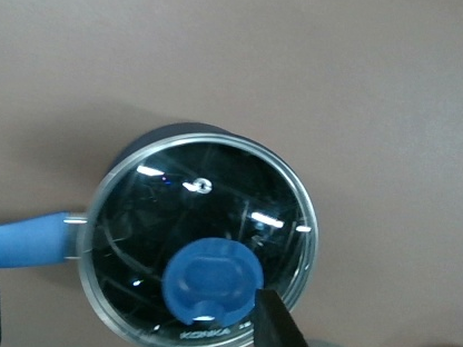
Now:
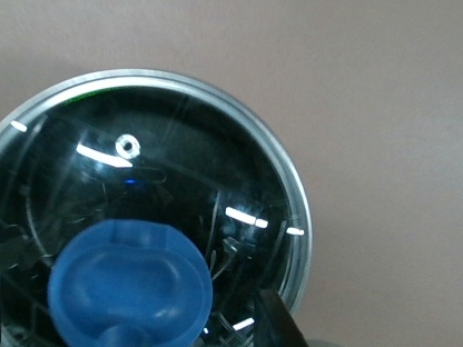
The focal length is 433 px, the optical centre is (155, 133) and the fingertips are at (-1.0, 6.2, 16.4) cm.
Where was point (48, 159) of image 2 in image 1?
[144, 194]
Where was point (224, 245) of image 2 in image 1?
[252, 241]
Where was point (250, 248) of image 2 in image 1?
[271, 244]
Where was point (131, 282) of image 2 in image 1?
[212, 275]
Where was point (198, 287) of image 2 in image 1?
[253, 278]
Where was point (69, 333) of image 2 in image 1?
[174, 306]
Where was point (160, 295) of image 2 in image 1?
[230, 283]
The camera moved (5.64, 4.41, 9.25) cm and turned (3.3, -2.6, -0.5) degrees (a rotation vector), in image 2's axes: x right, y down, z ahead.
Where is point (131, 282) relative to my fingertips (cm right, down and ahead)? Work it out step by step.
Match in image 1: (212, 275)
Lens distortion: small
Corrected for the turn = (212, 275) rotated by (-3.3, 2.6, 0.5) degrees = (232, 305)
Parallax in x = 232 - 131 = 101 px
Pixels from centre = 232 - 155 = 77 px
Depth = (focal length · move right - pixels from centre · move ahead) / parallax = (433 · 5.64 - 77 · 9.25) / 101 = (2442.12 - 712.25) / 101 = 1729.87 / 101 = 17.1 cm
Right of the camera = (x - centre x) · depth / focal length = (131 - 155) · 17.1 / 433 = -0.9 cm
Down from the camera = (y - centre y) · depth / focal length = (282 - 133) · 17.1 / 433 = 5.9 cm
From the fingertips = (right, down, depth) - fingertips = (-0.9, 5.9, 17.1) - (-1.0, 6.2, 16.4) = (0.1, -0.3, 0.7) cm
Would closing now pinch that exact spot? maybe
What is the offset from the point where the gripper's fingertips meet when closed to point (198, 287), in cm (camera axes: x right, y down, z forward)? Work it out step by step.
Match in image 1: (253, 278)
Lens distortion: small
Corrected for the turn = (253, 278) rotated by (-3.3, 2.6, 0.5) degrees = (275, 309)
Parallax in x = 275 - 198 = 77 px
Pixels from centre = 275 - 155 = 120 px
Depth = (focal length · move right - pixels from centre · move ahead) / parallax = (433 · 5.64 - 120 · 9.25) / 77 = (2442.12 - 1110) / 77 = 1332.12 / 77 = 17.3 cm
Right of the camera = (x - centre x) · depth / focal length = (198 - 155) · 17.3 / 433 = 1.7 cm
Down from the camera = (y - centre y) · depth / focal length = (287 - 133) · 17.3 / 433 = 6.2 cm
From the fingertips = (right, down, depth) - fingertips = (1.7, 6.2, 17.3) - (-1.0, 6.2, 16.4) = (2.7, 0.0, 0.9) cm
Would closing now pinch that exact spot? maybe
